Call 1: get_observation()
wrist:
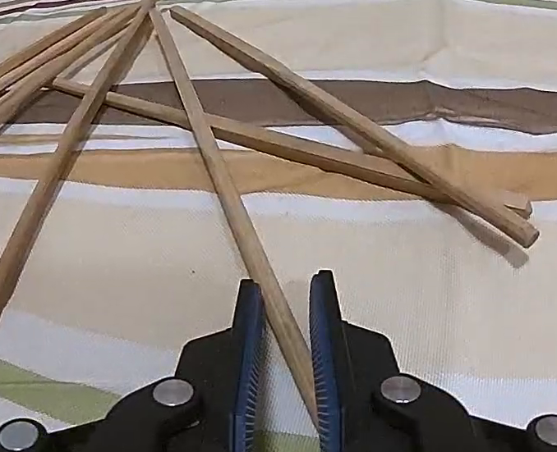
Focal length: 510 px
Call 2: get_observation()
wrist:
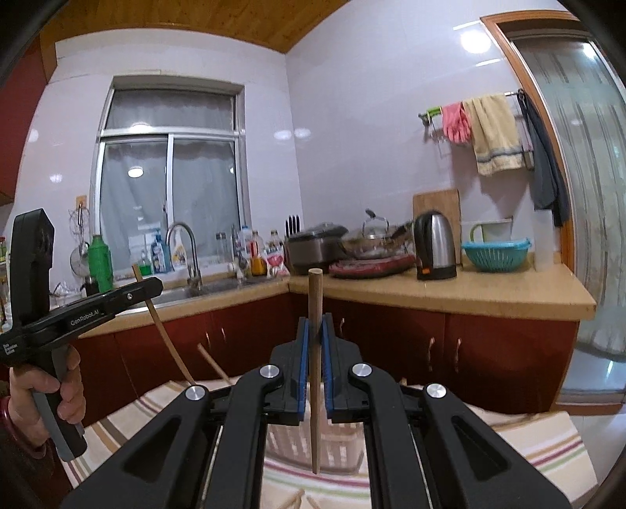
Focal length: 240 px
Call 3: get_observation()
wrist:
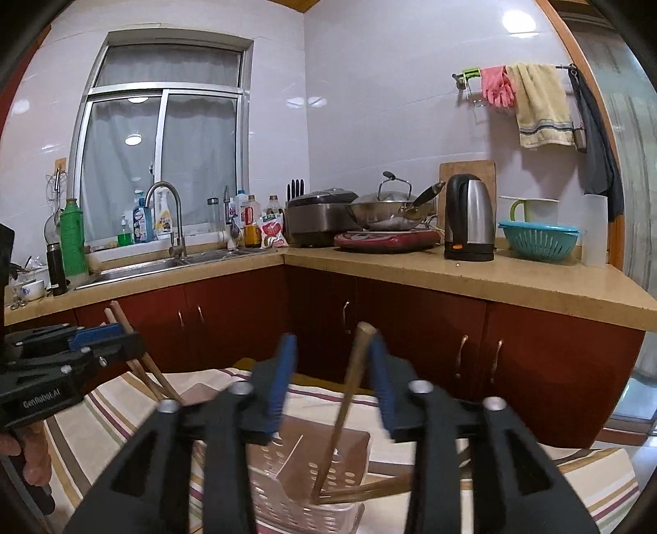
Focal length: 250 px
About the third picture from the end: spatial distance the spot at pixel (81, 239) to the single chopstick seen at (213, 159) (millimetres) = 53
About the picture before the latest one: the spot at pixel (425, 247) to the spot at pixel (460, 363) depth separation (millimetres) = 198
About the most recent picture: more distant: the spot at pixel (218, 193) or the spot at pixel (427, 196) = spot at pixel (218, 193)
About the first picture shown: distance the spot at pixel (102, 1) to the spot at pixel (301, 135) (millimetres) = 232
